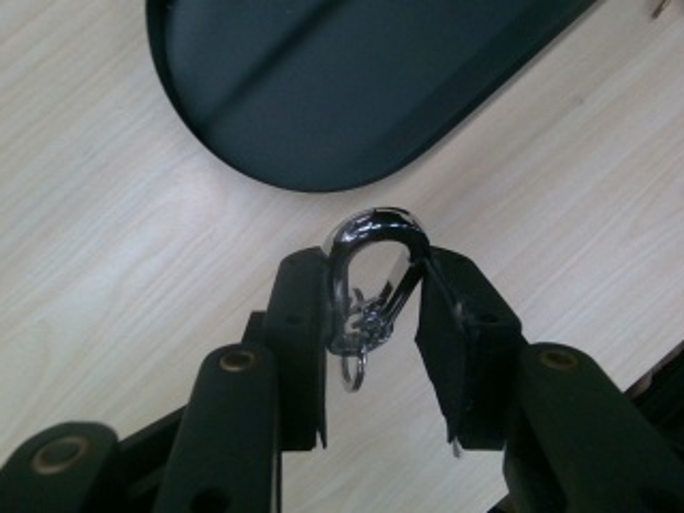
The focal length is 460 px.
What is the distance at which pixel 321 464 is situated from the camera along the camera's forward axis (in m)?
0.263

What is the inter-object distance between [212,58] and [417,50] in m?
0.105

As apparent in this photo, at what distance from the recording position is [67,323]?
0.239 m

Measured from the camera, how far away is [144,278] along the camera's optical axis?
0.240 m

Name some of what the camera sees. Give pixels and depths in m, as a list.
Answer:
- silver carabiner (368, 276): 0.252 m

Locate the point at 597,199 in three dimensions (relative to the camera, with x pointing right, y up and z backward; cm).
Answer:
(14.2, 3.2, -26.2)

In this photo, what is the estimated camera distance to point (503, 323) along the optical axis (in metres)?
0.076

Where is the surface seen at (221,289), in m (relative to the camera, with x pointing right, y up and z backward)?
(-0.065, -0.018, -0.245)

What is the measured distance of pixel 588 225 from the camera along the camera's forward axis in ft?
0.863

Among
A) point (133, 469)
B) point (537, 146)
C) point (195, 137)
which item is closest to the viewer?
point (133, 469)

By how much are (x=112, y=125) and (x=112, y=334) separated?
10.9 cm

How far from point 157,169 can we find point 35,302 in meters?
0.095

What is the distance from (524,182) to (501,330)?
20.3 centimetres

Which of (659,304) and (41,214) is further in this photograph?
(659,304)

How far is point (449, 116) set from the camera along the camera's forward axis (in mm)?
246

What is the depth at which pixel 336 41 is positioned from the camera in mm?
235

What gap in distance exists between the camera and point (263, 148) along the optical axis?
23.8cm

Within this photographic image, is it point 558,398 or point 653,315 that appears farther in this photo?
point 653,315
